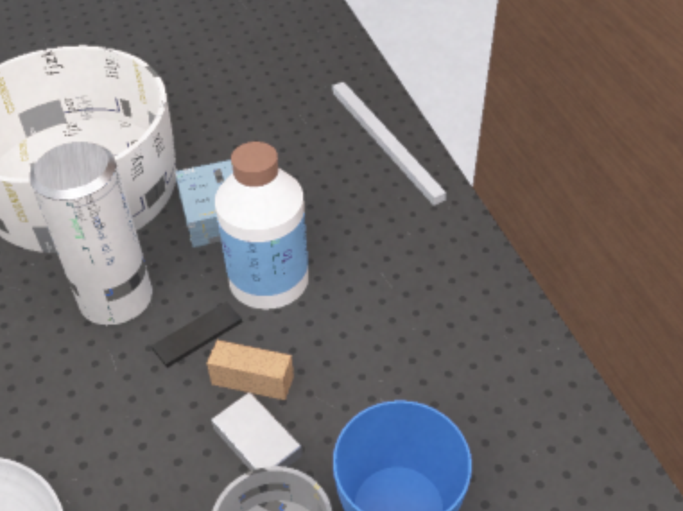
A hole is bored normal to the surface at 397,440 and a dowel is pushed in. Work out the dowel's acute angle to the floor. 12°
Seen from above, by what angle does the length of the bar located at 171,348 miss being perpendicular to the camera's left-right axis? 53°
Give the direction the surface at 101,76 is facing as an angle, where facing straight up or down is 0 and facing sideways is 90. 88°
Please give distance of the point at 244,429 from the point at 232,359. 48 mm
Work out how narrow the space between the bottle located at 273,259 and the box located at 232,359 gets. 51 mm
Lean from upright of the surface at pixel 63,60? 2°
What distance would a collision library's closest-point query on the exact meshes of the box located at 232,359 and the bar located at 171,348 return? 20 mm
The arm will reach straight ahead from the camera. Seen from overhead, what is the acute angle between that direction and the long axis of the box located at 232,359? 74°
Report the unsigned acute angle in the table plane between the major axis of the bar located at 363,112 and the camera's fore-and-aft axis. 28°
